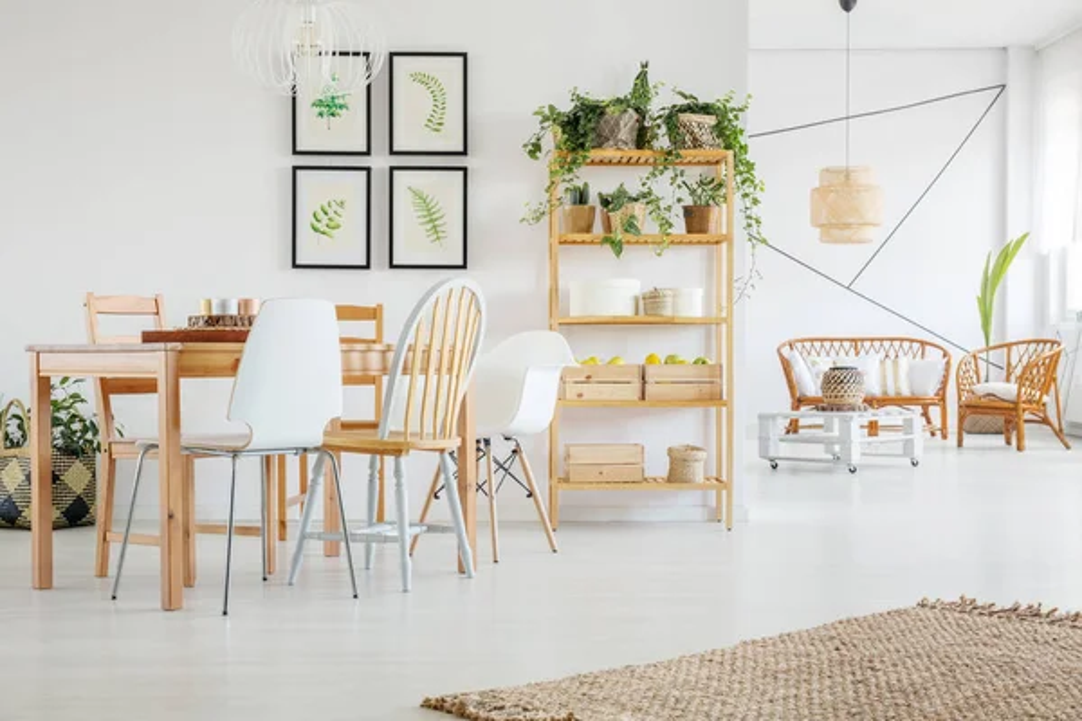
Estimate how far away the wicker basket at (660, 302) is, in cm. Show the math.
Edge pixels: (641, 301), (674, 301)
Real size ≈ 13.1 cm
Apparent size = 674 − 641 = 33 px
Focal length ≈ 1440 px
Distance from the camera = focal length × real size ÷ apparent size = 1440 × 13.1 ÷ 33 = 571.6 cm
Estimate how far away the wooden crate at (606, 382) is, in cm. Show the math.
Edge pixels: (561, 382), (642, 382)
Real size ≈ 31.4 cm
Apparent size = 642 − 561 = 81 px
Distance from the camera = focal length × real size ÷ apparent size = 1440 × 31.4 ÷ 81 = 558.2 cm
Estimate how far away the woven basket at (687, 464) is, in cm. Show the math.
Edge pixels: (668, 463), (706, 463)
Real size ≈ 14.7 cm
Apparent size = 706 − 668 = 38 px
Distance from the camera = focal length × real size ÷ apparent size = 1440 × 14.7 ÷ 38 = 557.1 cm
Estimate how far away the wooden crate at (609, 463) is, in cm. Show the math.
Edge pixels: (564, 463), (645, 463)
Real size ≈ 31.2 cm
Apparent size = 645 − 564 = 81 px
Distance from the camera = focal length × real size ÷ apparent size = 1440 × 31.2 ÷ 81 = 554.7 cm
